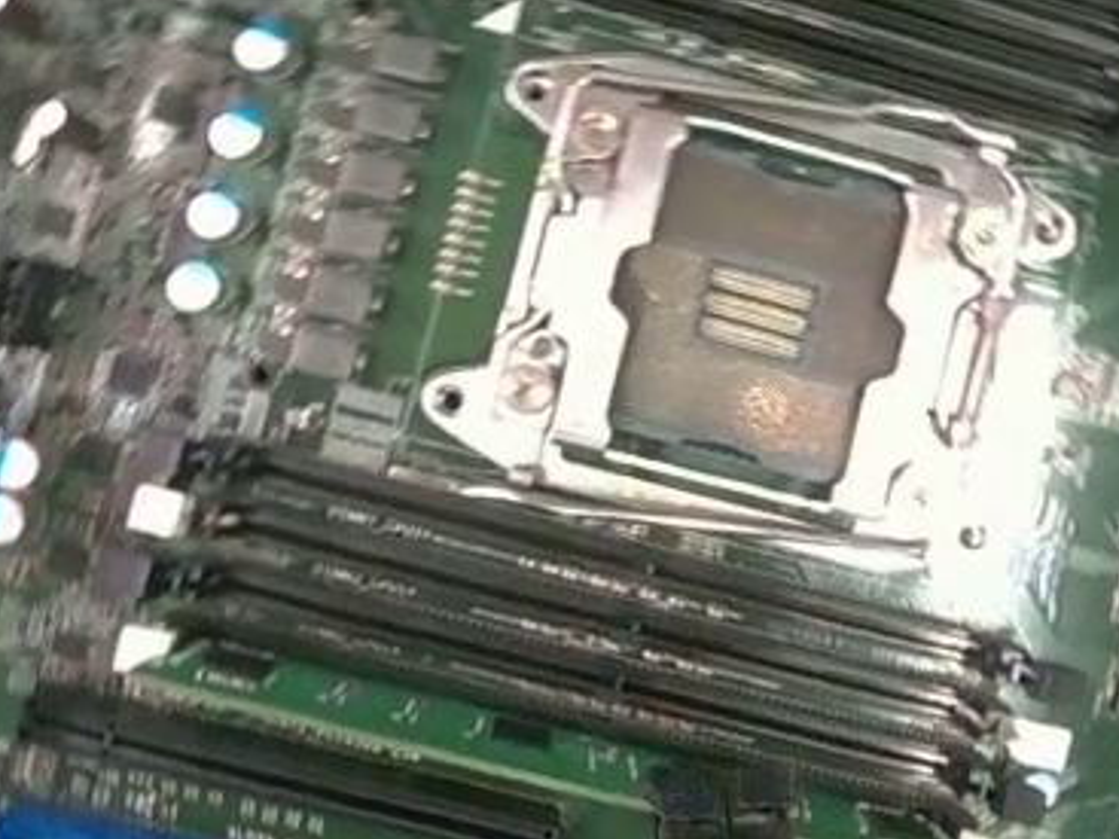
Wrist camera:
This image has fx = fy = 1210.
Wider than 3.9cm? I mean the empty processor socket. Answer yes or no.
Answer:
yes
